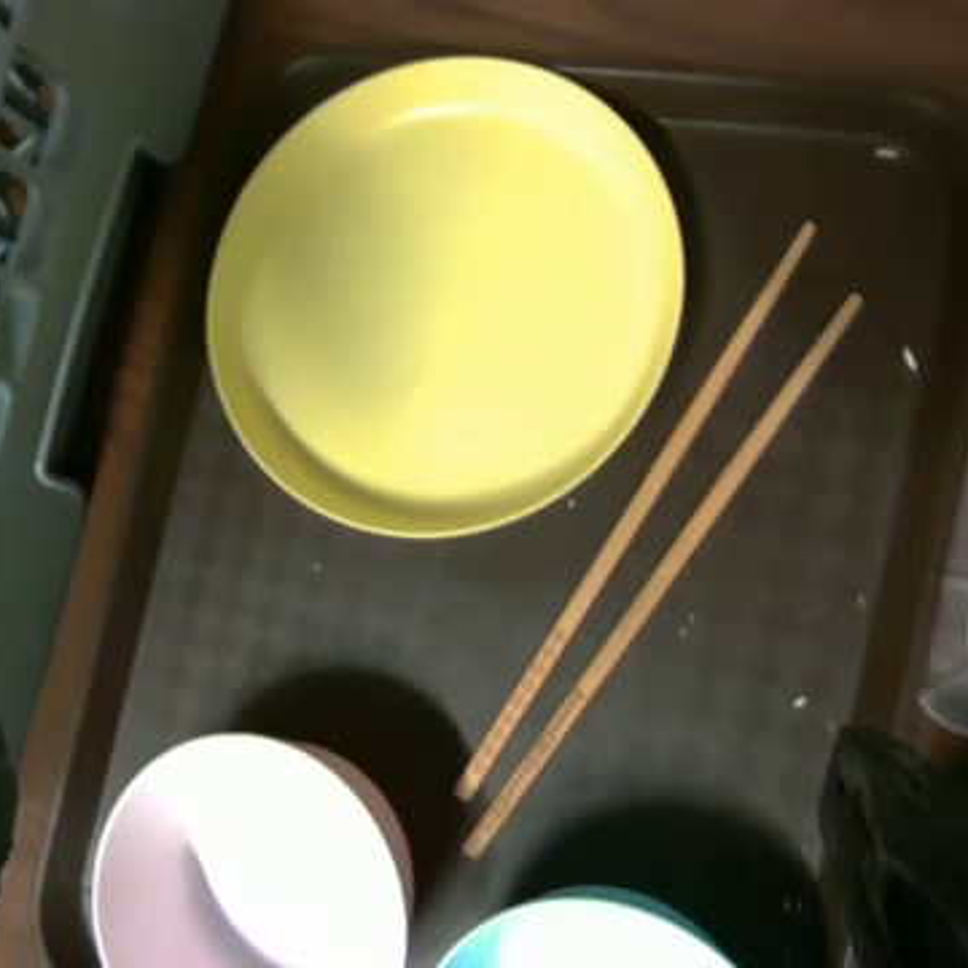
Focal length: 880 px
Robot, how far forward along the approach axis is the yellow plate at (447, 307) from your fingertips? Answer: approximately 0.27 meters
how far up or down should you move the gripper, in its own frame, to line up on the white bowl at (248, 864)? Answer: down: 0.21 meters
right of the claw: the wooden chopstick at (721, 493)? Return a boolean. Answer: true
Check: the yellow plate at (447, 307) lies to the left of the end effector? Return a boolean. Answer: false
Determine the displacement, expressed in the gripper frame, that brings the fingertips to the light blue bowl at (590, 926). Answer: right: 0.06 meters, then down: 0.17 meters, then forward: 0.12 meters
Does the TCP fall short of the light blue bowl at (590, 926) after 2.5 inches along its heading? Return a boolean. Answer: true
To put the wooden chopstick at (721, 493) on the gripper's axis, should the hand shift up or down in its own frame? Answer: down
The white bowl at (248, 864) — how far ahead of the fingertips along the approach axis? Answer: approximately 0.18 meters
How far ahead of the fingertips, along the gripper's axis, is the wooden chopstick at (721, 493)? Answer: approximately 0.20 meters
